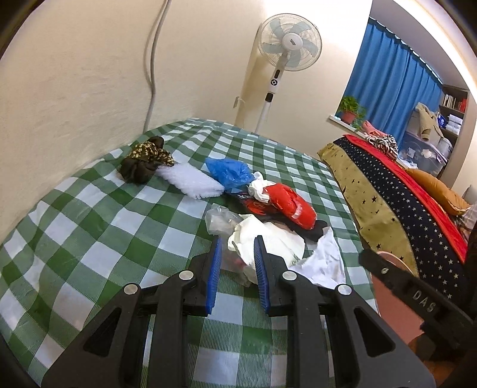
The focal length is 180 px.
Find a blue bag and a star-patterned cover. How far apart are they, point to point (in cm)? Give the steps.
Blue bag: at (234, 174), depth ≈ 26.7 cm
Star-patterned cover: at (371, 190), depth ≈ 56.7 cm
Gap across the image ≈ 51.3 cm
Depth gap = 56.7 − 26.7 = 30.0 cm
Total distance = √(gap across the image² + depth gap²) = √(51.3² + 30.0²) = 59.4 cm
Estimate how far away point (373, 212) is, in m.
0.518
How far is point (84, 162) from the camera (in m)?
0.205
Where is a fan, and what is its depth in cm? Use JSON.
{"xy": [292, 55], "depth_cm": 92.1}
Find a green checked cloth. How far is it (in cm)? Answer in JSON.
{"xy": [100, 233], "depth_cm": 14.4}
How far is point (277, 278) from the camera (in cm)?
8.0
